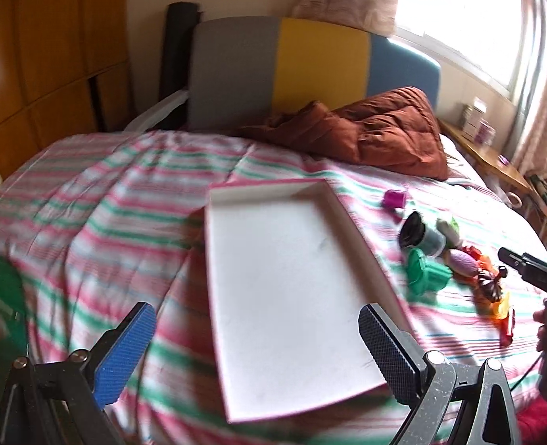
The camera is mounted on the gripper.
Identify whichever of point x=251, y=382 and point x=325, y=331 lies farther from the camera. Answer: point x=325, y=331
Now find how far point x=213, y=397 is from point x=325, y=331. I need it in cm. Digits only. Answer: 12.8
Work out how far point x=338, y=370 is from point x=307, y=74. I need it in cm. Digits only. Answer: 99.4
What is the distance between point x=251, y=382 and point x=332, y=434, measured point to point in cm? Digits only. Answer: 9.4
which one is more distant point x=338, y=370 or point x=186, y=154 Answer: point x=186, y=154
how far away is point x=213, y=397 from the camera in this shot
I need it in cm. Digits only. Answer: 17.0
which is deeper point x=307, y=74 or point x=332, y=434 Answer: point x=307, y=74
